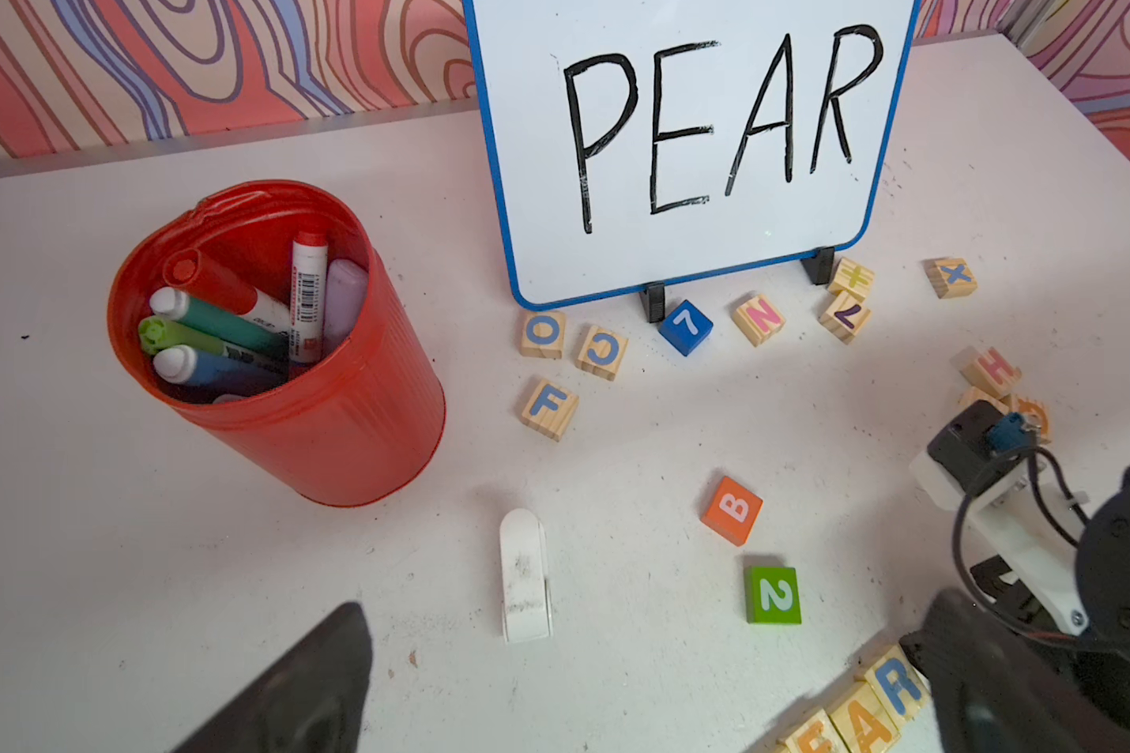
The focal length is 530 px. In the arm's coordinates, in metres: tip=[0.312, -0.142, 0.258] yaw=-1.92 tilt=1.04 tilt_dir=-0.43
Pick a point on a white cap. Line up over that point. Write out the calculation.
White cap: at (526, 581)
Where the gripper would land: (564, 677)
Offset right in the picture ≈ -0.025 m
Offset up in the picture ≈ 0.041 m
Picture right, in the arm's axes = (cos(yaw), sin(yaw)) = (cos(-1.92), sin(-1.92)) = (-0.342, -0.940)
Picture up, in the arm's axes = (-sin(yaw), cos(yaw)) = (0.940, -0.342)
Move = offset right · picture right + offset up · picture up = -0.025 · (-0.342, -0.940) + 0.041 · (0.940, -0.342) = (0.047, 0.009) m
Goal = tip + move = (0.312, -0.142) + (0.047, 0.009) = (0.359, -0.133) m
Distance to move = √(0.047² + 0.009²) = 0.048 m
Lined up already (within 0.02 m)? 0.048 ≥ 0.02, so no
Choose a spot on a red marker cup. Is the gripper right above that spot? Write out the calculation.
Red marker cup: at (325, 434)
Where the gripper would land: (564, 677)
Offset right in the picture ≈ -0.118 m
Offset up in the picture ≈ 0.085 m
Picture right, in the arm's axes = (cos(yaw), sin(yaw)) = (cos(-1.92), sin(-1.92)) = (-0.342, -0.940)
Picture up, in the arm's axes = (-sin(yaw), cos(yaw)) = (0.940, -0.342)
Move = offset right · picture right + offset up · picture up = -0.118 · (-0.342, -0.940) + 0.085 · (0.940, -0.342) = (0.120, 0.082) m
Goal = tip + move = (0.312, -0.142) + (0.120, 0.082) = (0.432, -0.060) m
Distance to move = √(0.120² + 0.082²) = 0.145 m
Lined up (within 0.02 m)? 0.145 ≥ 0.02, so no
